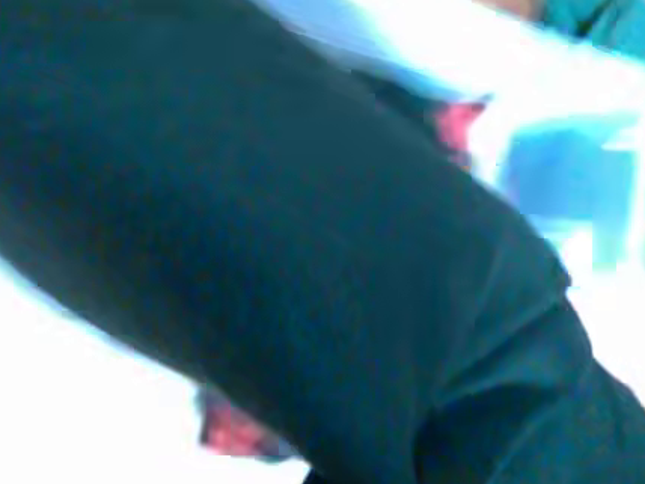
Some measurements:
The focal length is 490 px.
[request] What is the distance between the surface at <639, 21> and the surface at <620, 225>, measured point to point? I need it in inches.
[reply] 9.9 inches
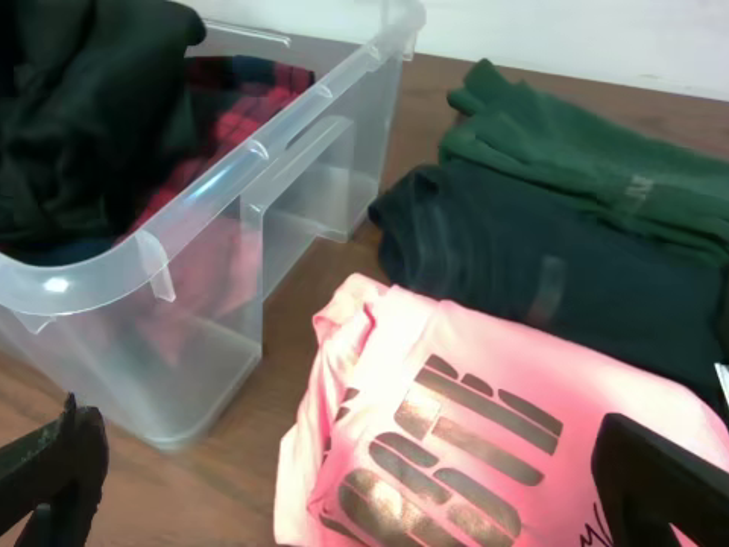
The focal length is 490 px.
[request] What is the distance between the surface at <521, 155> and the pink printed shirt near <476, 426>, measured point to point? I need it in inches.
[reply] 8.4 inches
